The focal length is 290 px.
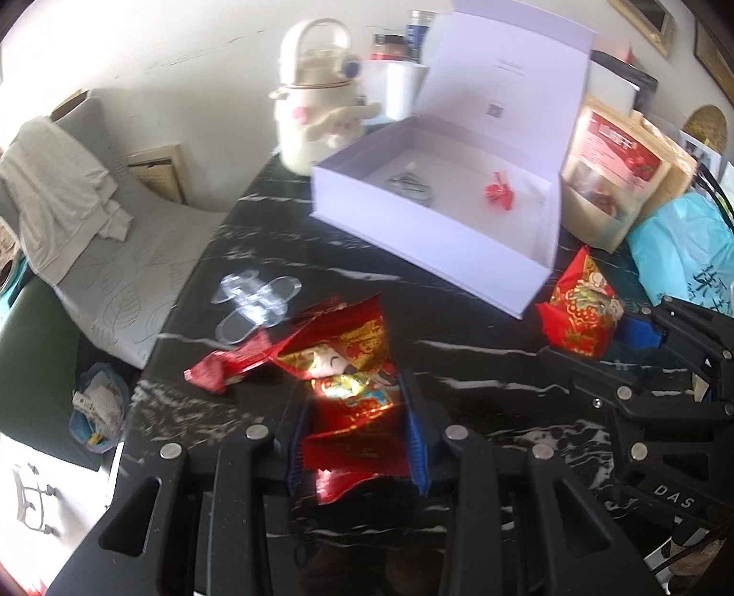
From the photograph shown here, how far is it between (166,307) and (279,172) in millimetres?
421

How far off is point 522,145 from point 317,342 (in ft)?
1.230

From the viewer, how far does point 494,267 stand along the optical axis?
0.211 m

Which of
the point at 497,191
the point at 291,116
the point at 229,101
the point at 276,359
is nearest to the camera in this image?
the point at 276,359

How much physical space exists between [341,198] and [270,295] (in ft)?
0.364

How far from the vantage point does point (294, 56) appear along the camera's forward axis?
8.09 inches

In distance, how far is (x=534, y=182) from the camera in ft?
1.075

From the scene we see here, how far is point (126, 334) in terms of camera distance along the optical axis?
0.480 m

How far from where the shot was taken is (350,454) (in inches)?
3.43

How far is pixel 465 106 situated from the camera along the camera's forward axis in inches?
12.82

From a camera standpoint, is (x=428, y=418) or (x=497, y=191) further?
(x=497, y=191)

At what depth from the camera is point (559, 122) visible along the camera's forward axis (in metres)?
0.274

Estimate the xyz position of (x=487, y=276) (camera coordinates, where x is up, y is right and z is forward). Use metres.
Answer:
(0.017, 0.097, 0.221)

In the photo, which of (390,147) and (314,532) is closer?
(314,532)

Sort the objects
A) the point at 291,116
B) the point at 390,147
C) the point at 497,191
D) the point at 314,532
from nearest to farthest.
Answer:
the point at 314,532 < the point at 291,116 < the point at 497,191 < the point at 390,147

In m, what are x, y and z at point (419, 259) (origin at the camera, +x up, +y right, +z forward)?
(0.034, 0.047, 0.254)

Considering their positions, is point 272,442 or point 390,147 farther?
point 390,147

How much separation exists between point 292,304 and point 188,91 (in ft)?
2.395

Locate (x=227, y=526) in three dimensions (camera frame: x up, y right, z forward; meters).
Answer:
(-0.047, -0.028, 0.041)

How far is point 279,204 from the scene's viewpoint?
303 millimetres

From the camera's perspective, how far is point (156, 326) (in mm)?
507

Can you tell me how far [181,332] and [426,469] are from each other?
215 mm

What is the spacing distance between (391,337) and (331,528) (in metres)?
0.140
